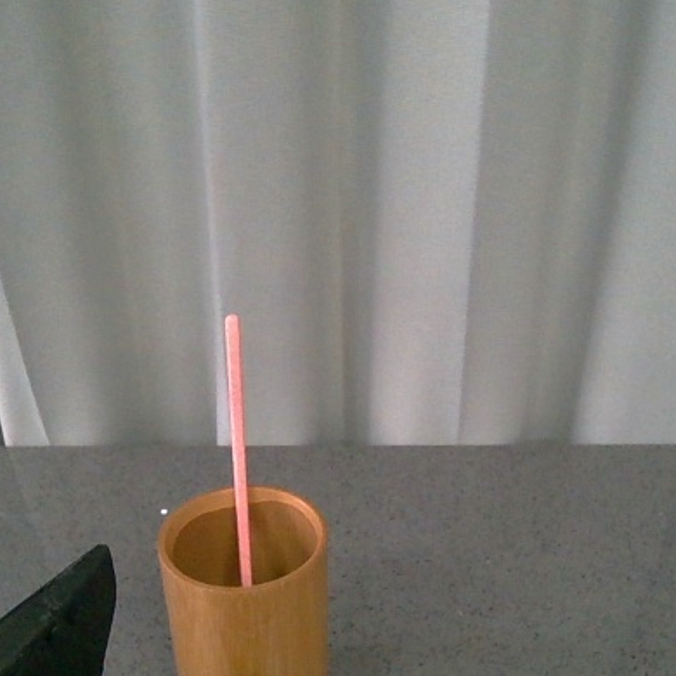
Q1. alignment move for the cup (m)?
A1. 0.05 m to the left and 0.19 m down.

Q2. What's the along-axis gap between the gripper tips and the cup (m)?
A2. About 0.15 m.

